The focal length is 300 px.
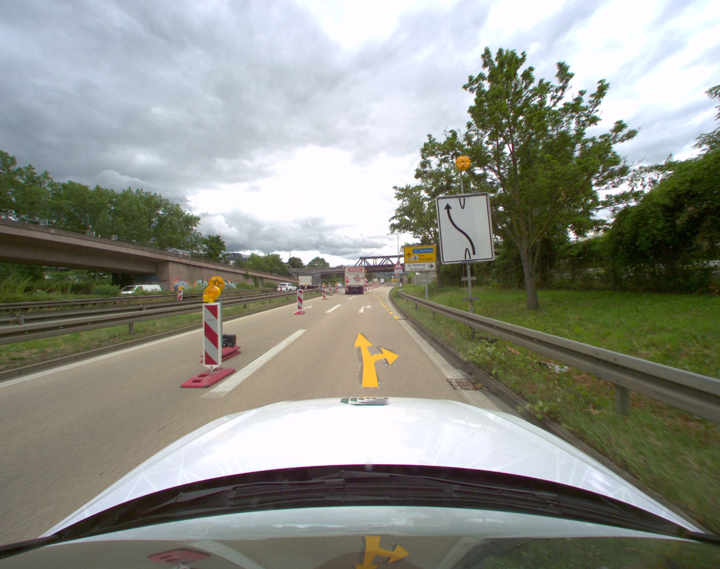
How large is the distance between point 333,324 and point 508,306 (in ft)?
25.2

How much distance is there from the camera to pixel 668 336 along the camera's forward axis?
217 inches

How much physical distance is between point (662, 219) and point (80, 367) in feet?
55.1

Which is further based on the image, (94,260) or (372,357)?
(94,260)

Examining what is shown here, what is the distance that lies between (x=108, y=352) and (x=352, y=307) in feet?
44.3

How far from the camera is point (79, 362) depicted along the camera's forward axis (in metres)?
6.19

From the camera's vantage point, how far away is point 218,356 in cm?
505

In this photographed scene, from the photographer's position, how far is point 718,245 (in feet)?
29.9

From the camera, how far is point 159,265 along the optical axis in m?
41.9

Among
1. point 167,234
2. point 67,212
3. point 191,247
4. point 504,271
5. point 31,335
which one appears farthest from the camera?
point 191,247

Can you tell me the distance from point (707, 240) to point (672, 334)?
20.5 ft

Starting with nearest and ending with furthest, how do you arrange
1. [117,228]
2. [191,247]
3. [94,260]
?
1. [94,260]
2. [117,228]
3. [191,247]

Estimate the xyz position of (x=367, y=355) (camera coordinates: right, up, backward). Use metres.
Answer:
(0.17, -1.53, -6.48)

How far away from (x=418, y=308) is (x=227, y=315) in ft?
30.1

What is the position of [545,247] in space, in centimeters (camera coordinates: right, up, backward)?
(1084, 211, -1724)

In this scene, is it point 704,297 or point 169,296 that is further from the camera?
point 169,296

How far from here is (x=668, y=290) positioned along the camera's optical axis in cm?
1066

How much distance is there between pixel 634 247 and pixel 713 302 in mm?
3665

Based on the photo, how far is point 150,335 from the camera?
869 centimetres

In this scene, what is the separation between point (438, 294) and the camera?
23.5m

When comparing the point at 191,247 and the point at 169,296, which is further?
the point at 191,247

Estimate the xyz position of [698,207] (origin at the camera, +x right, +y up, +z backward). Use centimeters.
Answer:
(1030, 231, -897)

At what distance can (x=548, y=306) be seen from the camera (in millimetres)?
10996
